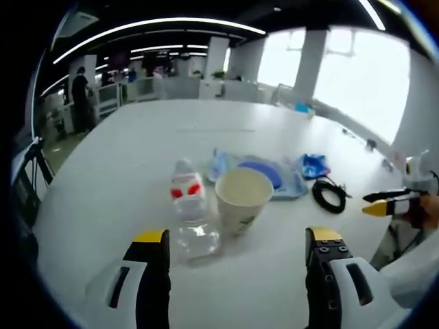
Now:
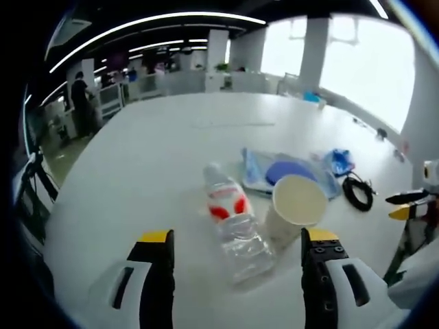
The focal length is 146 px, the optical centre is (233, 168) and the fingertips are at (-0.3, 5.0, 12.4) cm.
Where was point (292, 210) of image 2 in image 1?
[237, 197]
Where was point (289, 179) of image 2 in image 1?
[239, 171]
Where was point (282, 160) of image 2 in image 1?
[251, 161]
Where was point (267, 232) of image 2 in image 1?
[218, 219]
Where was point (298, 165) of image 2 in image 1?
[265, 166]
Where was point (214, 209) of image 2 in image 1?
[174, 193]
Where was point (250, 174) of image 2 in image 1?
[216, 170]
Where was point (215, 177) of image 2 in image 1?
[183, 170]
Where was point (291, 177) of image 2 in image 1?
[241, 169]
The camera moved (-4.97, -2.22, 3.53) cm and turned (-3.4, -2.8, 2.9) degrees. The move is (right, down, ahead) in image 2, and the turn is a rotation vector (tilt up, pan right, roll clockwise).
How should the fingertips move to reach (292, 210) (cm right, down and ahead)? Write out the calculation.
In image 1: (237, 197)
Lens distortion: too large to triangulate
Depth ≈ 16.9 cm
Right of the camera ≈ 7.4 cm
Down from the camera ≈ 5.3 cm
From the fingertips = (right, down, depth) − fingertips = (7.4, 5.3, 16.9) − (-0.3, 5.0, 12.4) = (7.7, 0.3, 4.5) cm
Is that point where the fingertips would close? no
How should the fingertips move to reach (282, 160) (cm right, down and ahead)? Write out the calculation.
In image 1: (251, 161)
Lens distortion: too large to triangulate
Depth ≈ 31.1 cm
Right of the camera ≈ 10.9 cm
Down from the camera ≈ -1.8 cm
From the fingertips = (right, down, depth) − fingertips = (10.9, -1.8, 31.1) − (-0.3, 5.0, 12.4) = (11.2, -6.8, 18.7) cm
Is that point where the fingertips would close? no
